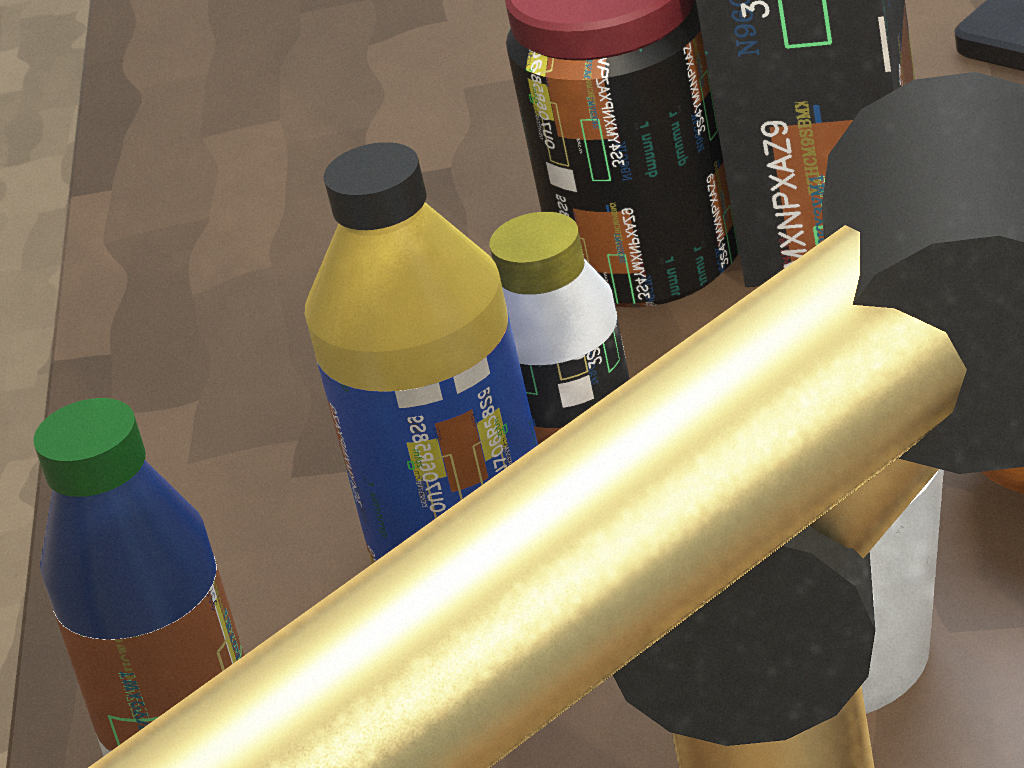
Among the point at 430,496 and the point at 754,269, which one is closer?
the point at 430,496

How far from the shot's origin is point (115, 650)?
0.939 metres

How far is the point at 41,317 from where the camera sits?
2.450m

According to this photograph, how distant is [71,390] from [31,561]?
10.2cm

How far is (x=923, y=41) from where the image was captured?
1.298m

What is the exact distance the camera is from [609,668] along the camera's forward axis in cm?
69.0

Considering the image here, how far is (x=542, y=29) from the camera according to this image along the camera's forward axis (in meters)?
1.117

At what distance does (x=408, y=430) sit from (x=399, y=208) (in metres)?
0.073

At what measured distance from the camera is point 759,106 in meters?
1.130

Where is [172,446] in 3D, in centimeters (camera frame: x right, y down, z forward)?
(-12.3, 2.3, 116.3)

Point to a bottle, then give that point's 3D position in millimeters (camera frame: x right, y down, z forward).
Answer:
[127,572], at (-111, 55, 926)

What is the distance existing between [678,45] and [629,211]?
0.064 metres

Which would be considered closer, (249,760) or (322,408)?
(249,760)

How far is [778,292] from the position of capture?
71.9 cm

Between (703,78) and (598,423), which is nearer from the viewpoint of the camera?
(598,423)

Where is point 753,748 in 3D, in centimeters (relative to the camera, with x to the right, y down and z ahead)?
(6.1, 9.2, 80.6)

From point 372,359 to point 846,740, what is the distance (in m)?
0.241

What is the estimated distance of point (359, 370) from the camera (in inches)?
39.40
